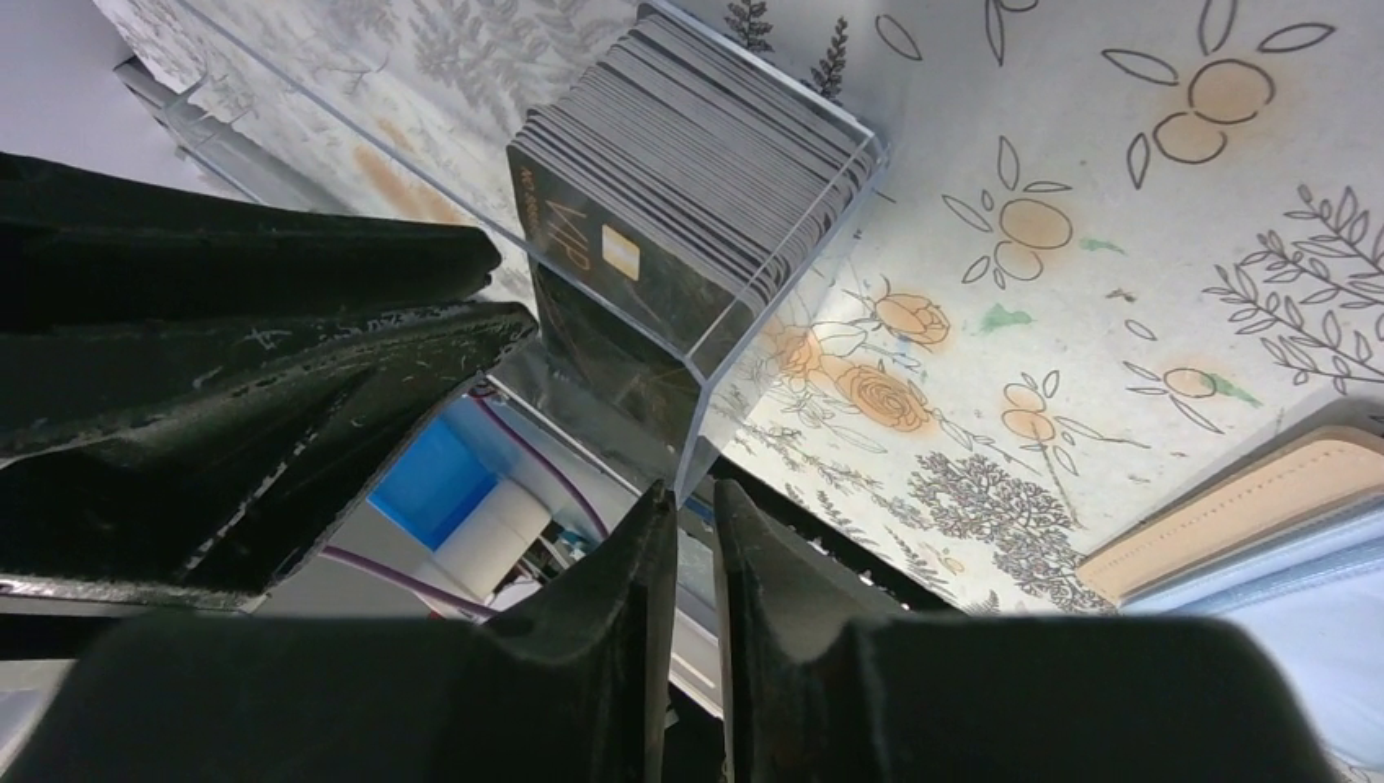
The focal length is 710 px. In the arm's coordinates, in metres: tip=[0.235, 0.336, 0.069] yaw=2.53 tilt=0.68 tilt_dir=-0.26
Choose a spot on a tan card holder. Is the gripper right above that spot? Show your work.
Tan card holder: pixel (1324, 468)
Where the gripper would land: (853, 287)
Gap right in the image ≈ 0.091 m
Gap up in the image ≈ 0.029 m (as if seen from straight overhead; perspective puts the point's pixel below the landing spot)
Image right, in the arm's axes = (cos(yaw), sin(yaw)) = (cos(2.53), sin(2.53)) = (-0.819, 0.574)
Image up, in the arm's axes = (-sin(yaw), cos(yaw)) = (-0.574, -0.819)
Move = gap right · image right + gap up · image up = 0.091 · (-0.819, 0.574) + 0.029 · (-0.574, -0.819) = (-0.091, 0.028) m
Target = tip + move = (0.235, 0.336) + (-0.091, 0.028) = (0.144, 0.364) m
Distance to move = √((-0.091)² + 0.028²) = 0.095 m
Lined up (within 0.02 m)? 0.095 ≥ 0.02, so no
